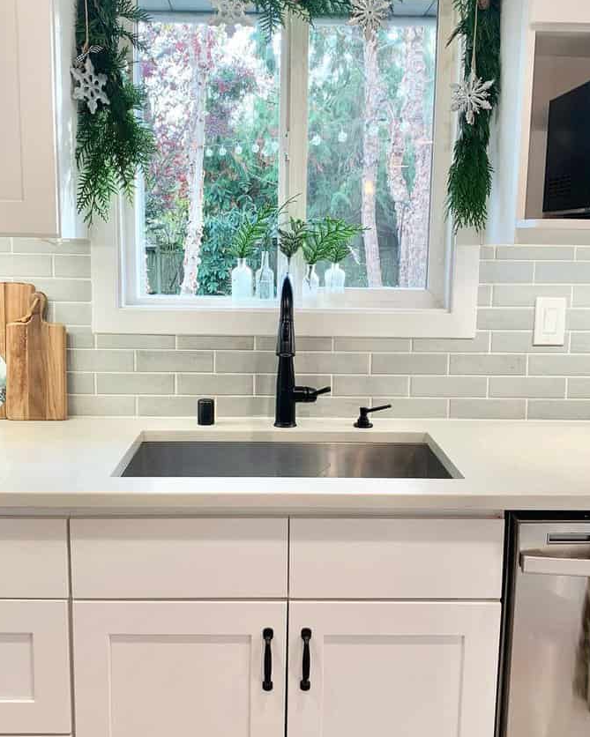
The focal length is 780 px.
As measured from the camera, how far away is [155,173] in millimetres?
2146

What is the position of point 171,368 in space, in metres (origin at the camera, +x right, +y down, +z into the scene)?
(-0.34, 0.00, 2.12)

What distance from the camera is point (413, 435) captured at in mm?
2050

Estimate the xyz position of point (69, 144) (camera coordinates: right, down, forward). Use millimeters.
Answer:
(-523, -519, 1816)

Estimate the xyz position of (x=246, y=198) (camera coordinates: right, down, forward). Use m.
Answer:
(-0.13, -0.47, 2.16)

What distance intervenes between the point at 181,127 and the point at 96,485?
3.54 feet

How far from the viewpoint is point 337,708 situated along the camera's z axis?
1595 mm

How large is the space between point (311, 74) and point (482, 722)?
5.40ft

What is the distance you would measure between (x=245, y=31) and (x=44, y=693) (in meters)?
1.70

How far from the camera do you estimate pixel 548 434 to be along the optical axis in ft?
6.61

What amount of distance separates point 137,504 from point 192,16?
1.35 metres

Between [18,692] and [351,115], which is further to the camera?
[351,115]

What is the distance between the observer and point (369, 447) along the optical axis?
6.73 feet

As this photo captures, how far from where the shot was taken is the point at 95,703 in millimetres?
1568

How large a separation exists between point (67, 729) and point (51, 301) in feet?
3.52

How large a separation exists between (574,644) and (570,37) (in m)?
1.35

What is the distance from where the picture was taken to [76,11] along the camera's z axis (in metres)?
1.87

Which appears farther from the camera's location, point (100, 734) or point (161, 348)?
point (161, 348)

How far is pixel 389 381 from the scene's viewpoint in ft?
7.04

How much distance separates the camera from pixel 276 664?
5.16ft

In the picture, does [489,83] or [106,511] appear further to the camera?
[489,83]
